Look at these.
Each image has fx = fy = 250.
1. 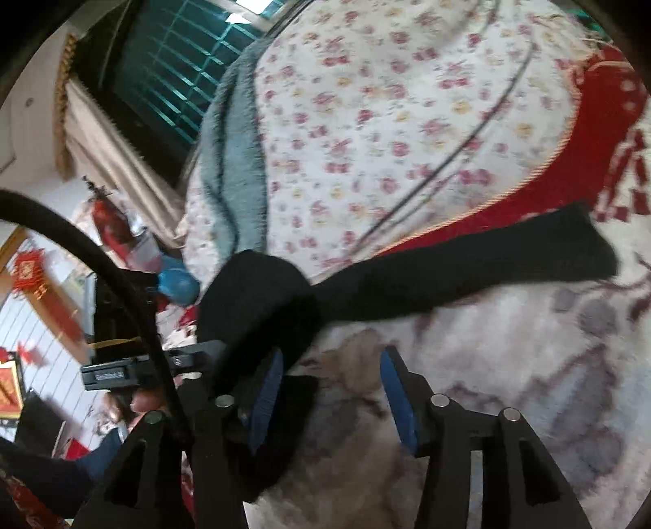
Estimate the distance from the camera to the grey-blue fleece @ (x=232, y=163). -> About 549mm.
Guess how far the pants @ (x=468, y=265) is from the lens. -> About 184mm.
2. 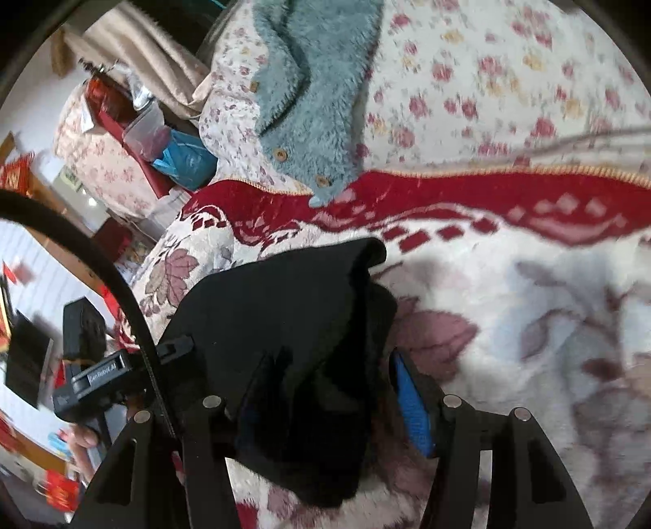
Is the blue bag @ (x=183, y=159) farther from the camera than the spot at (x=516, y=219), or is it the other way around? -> The blue bag @ (x=183, y=159).
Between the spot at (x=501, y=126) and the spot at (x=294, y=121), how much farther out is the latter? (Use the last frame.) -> About 180mm.
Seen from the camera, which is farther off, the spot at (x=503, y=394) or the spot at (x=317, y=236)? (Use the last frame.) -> The spot at (x=317, y=236).
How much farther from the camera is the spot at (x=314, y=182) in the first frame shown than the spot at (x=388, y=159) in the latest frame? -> 141mm.
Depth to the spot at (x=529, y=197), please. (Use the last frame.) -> About 162mm.
